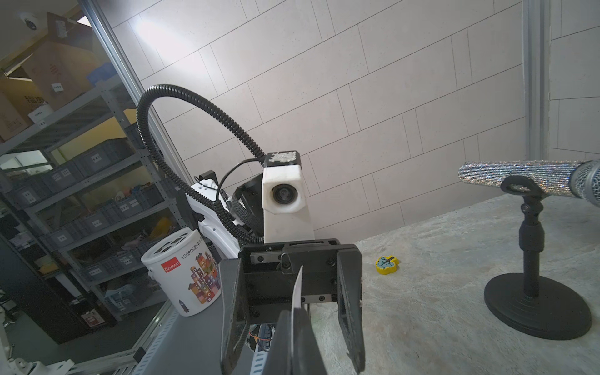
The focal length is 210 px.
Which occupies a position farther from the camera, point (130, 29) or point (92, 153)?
point (92, 153)

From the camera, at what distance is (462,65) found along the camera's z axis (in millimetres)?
555

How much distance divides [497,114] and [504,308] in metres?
0.50

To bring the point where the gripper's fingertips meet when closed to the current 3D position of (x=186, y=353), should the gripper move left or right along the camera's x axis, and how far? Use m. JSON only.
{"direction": "left", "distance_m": 0.281}

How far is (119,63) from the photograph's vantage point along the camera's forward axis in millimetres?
610

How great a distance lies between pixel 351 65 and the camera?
58.5 cm

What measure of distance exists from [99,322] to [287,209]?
11.519 ft

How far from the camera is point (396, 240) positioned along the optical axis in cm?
61.2

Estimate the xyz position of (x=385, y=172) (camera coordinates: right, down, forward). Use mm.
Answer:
(304, -79, 673)

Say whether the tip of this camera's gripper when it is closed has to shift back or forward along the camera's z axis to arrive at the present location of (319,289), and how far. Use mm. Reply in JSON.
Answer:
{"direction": "forward", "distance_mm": 86}

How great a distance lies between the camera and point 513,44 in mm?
529

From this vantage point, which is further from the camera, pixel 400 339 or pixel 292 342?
pixel 400 339

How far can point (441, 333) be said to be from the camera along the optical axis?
367 mm

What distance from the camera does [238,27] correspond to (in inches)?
22.81

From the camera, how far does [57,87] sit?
1.69 m

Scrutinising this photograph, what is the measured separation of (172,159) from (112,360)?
1.960 ft

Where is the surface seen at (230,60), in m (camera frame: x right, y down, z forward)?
(-0.176, -0.375, 0.611)

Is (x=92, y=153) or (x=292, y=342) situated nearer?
(x=292, y=342)

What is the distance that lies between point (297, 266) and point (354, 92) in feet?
1.88

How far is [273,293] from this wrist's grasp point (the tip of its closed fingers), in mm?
106

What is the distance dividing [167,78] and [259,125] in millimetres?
302

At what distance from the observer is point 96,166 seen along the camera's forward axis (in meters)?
1.84

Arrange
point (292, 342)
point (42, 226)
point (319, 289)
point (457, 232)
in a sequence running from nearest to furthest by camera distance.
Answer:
1. point (292, 342)
2. point (319, 289)
3. point (457, 232)
4. point (42, 226)

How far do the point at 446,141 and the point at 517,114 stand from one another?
0.18 metres

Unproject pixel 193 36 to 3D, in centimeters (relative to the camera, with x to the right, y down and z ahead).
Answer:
(-27.5, -42.9, 59.5)

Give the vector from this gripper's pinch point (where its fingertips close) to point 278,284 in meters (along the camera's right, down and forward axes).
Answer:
(-0.012, 0.023, 0.098)

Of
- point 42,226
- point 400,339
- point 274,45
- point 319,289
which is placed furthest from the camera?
point 42,226
